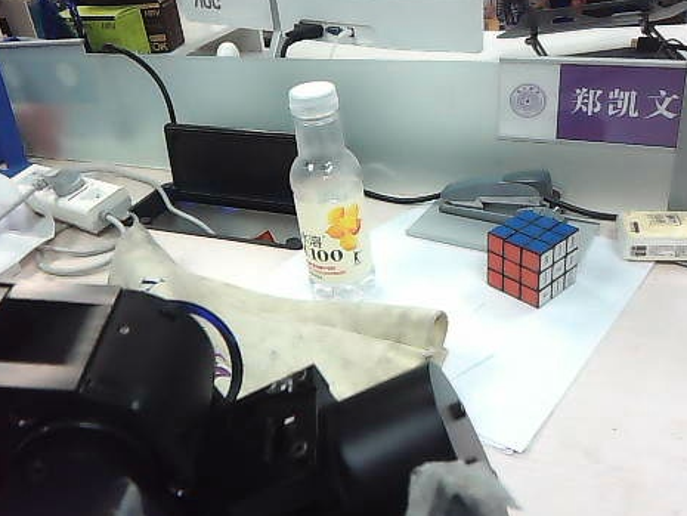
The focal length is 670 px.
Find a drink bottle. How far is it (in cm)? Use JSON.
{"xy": [327, 191], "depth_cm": 58.2}
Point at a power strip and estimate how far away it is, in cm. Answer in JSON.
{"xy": [90, 200], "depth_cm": 79.1}
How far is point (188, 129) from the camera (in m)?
0.849
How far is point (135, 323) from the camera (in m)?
0.195
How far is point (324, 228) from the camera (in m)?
0.593
